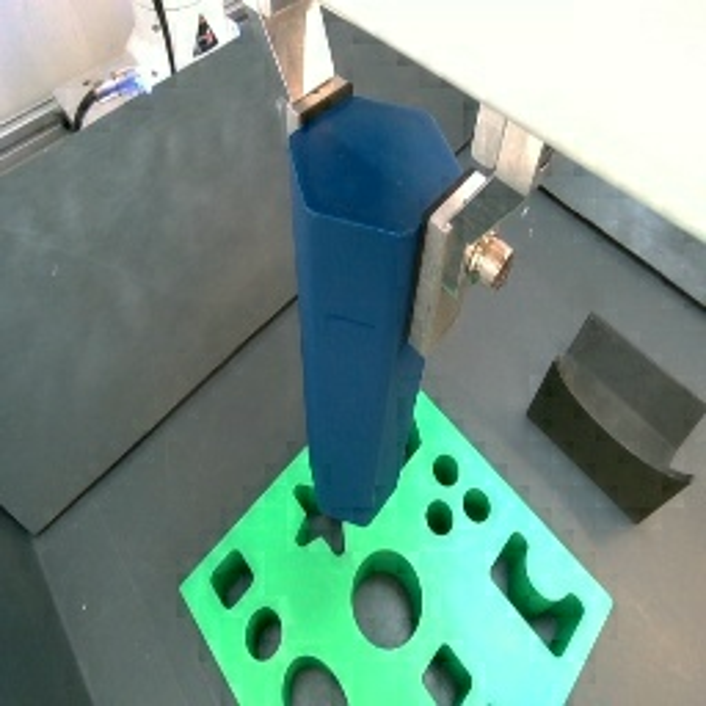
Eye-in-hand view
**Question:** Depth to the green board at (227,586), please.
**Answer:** roughly 13.9 inches

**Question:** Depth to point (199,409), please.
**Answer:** roughly 17.5 inches

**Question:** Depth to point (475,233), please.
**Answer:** roughly 4.4 inches

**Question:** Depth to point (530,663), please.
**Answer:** roughly 11.6 inches

